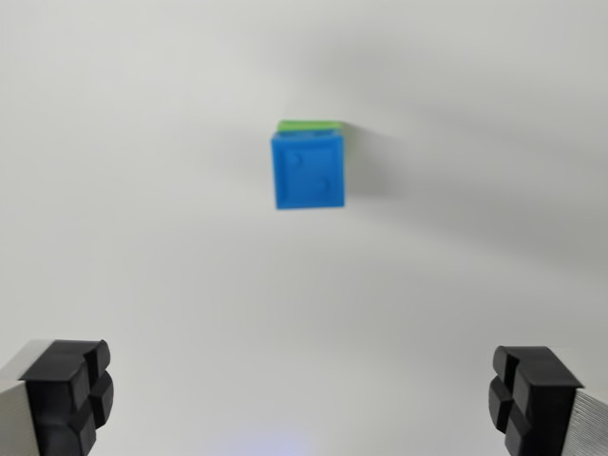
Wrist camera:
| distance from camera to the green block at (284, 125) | 42 cm |
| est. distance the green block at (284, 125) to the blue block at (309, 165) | 7 cm |
